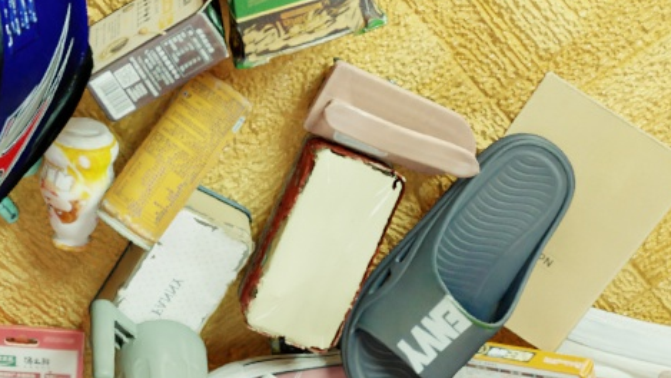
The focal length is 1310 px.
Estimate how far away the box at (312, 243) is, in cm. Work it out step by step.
Edges: (365, 155), (277, 344)
Physical size ≈ 17.5 cm
Size in the image = sqrt((365 - 277)^2 + (344 - 155)^2) = 208 px
Depth = focal length * physical size / size in the image = 1310 * 17.5 / 208 = 110.2 cm
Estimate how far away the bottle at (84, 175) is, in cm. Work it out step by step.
Edges: (97, 119), (54, 244)
Physical size ≈ 11.0 cm
Size in the image = sqrt((97 - 54)^2 + (244 - 119)^2) = 132 px
Depth = focal length * physical size / size in the image = 1310 * 11.0 / 132 = 109.2 cm
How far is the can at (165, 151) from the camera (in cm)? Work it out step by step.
Edges: (227, 82), (119, 233)
Physical size ≈ 15.0 cm
Size in the image = sqrt((227 - 119)^2 + (233 - 82)^2) = 186 px
Depth = focal length * physical size / size in the image = 1310 * 15.0 / 186 = 105.6 cm
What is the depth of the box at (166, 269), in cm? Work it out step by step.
Edges: (218, 192), (118, 335)
Physical size ≈ 15.2 cm
Size in the image = sqrt((218 - 118)^2 + (335 - 192)^2) = 174 px
Depth = focal length * physical size / size in the image = 1310 * 15.2 / 174 = 114.4 cm
